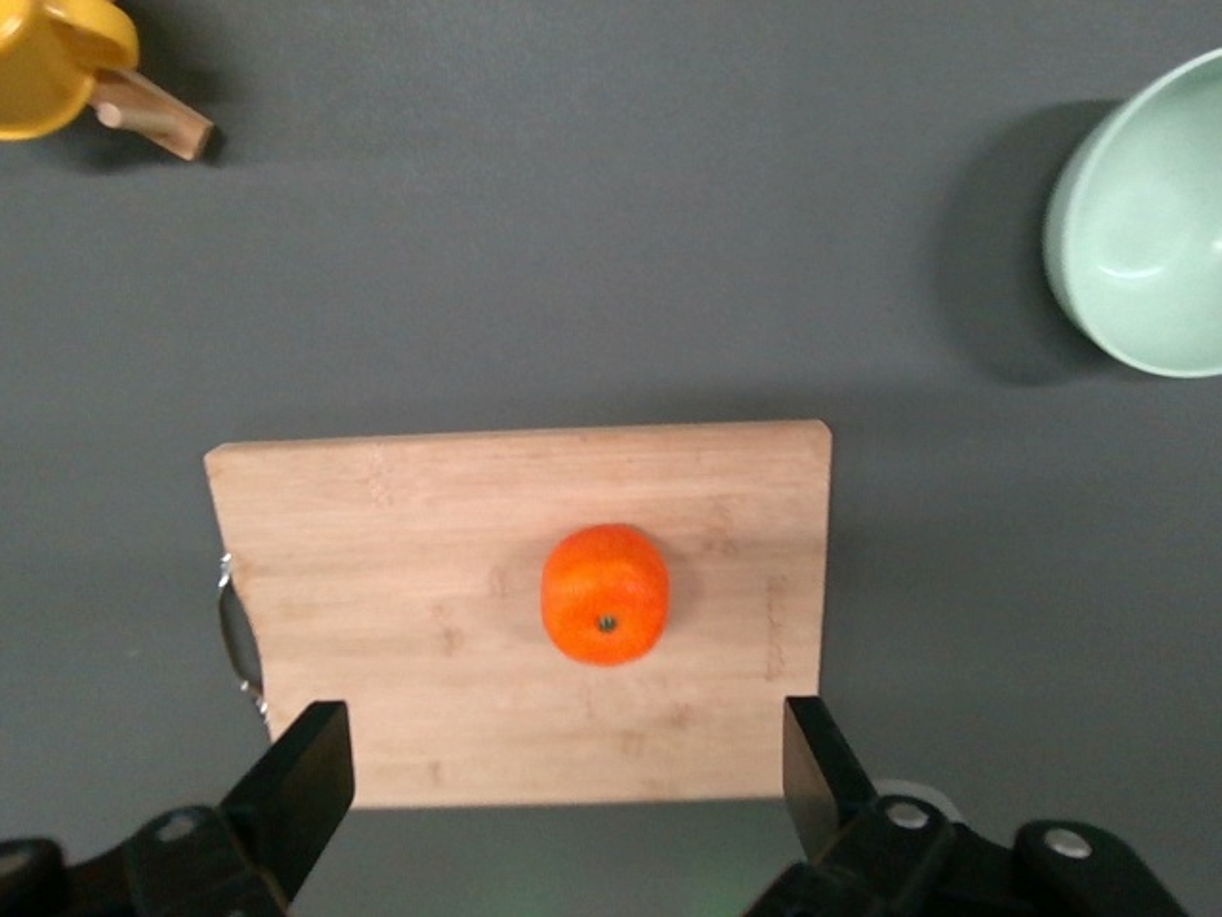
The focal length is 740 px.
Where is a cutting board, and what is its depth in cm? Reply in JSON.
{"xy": [388, 554], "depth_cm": 40.9}
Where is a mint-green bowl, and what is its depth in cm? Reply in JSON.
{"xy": [1135, 211], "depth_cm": 35.0}
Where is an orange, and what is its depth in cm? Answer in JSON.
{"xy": [604, 591], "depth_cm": 35.4}
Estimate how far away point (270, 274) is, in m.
0.371
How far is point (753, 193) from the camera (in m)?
0.358
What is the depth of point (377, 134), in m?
0.351
